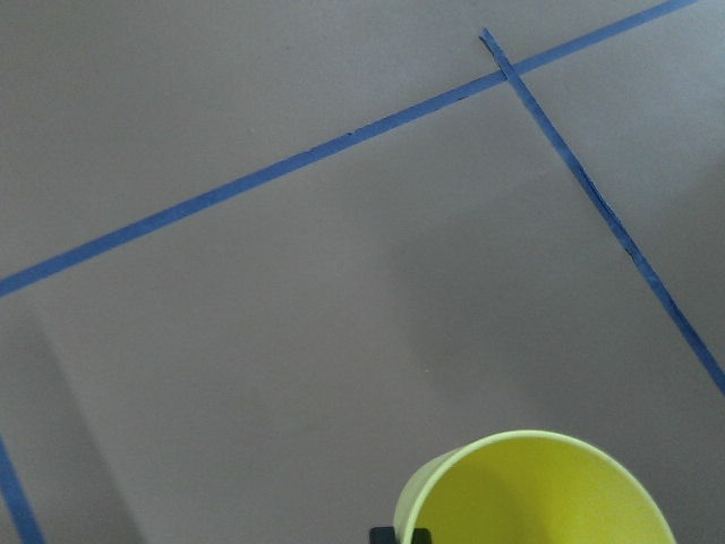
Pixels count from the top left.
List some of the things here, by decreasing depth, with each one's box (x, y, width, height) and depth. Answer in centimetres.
1. blue tape: [0, 0, 699, 298]; 30.7 cm
2. blue tape: [0, 437, 45, 107]; 27.0 cm

